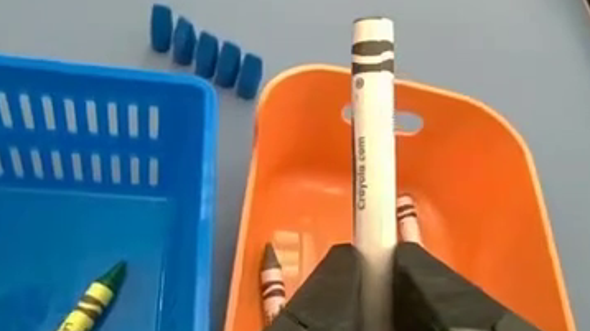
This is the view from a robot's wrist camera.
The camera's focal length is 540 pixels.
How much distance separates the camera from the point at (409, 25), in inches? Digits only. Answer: 13.1
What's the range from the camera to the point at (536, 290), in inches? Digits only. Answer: 6.8
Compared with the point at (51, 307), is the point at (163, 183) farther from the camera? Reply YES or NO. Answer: YES
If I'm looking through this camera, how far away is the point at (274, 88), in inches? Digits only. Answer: 7.5
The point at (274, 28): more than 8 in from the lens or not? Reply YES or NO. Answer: YES
